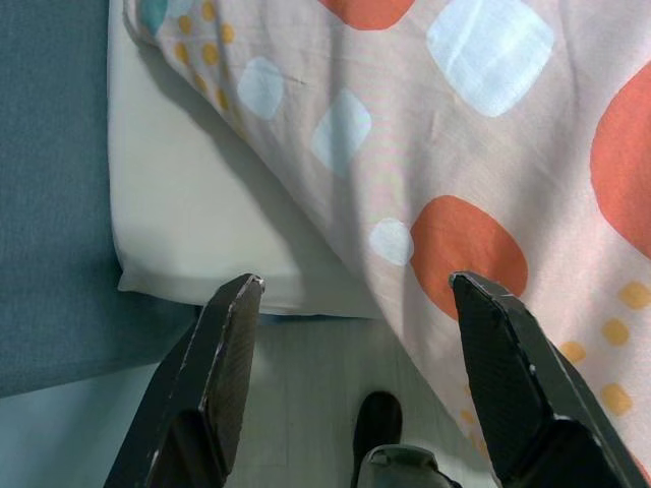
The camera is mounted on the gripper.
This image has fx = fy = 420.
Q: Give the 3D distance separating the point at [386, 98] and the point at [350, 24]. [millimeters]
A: 47 mm.
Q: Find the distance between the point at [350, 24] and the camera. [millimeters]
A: 217 mm.
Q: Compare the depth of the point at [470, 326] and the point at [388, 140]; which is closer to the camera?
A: The point at [470, 326].
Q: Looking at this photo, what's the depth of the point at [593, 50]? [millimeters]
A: 165 mm.
